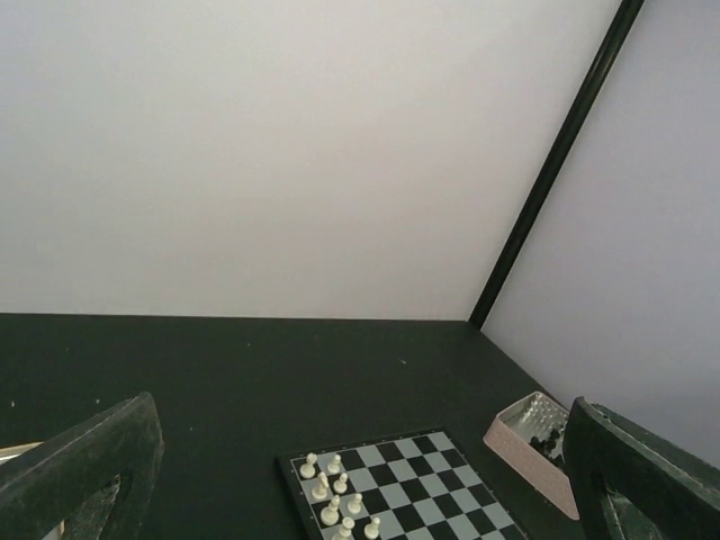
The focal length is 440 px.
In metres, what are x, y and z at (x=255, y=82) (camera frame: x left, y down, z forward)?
(0.159, -0.285, 0.658)

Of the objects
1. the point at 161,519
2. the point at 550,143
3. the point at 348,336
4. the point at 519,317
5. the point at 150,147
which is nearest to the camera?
the point at 161,519

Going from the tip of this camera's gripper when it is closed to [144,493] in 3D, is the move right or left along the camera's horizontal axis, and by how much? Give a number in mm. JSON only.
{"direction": "left", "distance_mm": 45}

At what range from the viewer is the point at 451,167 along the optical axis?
35.45 inches

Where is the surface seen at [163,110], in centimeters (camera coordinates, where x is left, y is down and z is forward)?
(28.2, -23.1, 62.3)

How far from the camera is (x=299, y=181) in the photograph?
2.522 ft

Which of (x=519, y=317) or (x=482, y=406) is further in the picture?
(x=519, y=317)

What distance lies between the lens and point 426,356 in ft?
2.967

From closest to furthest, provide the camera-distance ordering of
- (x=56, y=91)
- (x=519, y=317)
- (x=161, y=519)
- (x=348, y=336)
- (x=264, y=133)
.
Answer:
(x=161, y=519) → (x=56, y=91) → (x=264, y=133) → (x=348, y=336) → (x=519, y=317)

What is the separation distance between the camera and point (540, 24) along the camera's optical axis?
2.713 ft

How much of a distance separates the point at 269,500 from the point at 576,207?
846 mm

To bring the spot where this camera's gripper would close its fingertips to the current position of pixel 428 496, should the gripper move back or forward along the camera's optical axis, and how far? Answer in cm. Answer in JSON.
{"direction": "forward", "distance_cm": 46.0}

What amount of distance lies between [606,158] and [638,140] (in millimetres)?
65

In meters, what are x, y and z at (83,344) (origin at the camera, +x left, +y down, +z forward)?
(0.400, 0.103, 0.628)

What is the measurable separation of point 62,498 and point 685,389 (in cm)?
94.8

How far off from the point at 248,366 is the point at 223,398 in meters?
0.087

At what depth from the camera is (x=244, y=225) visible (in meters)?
0.765

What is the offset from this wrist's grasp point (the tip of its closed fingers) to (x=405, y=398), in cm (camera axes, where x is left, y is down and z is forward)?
(-7.4, 18.2, 65.6)

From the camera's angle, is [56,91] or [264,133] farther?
[264,133]

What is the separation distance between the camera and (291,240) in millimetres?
820

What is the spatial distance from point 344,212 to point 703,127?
661 millimetres

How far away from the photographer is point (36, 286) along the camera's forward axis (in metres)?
0.665

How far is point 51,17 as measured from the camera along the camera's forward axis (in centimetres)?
52.2

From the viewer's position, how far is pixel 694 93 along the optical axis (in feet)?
2.605

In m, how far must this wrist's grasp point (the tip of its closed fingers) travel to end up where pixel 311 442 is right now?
0.544

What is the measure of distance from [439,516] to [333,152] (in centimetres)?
57.8

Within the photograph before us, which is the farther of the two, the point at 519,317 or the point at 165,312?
the point at 519,317
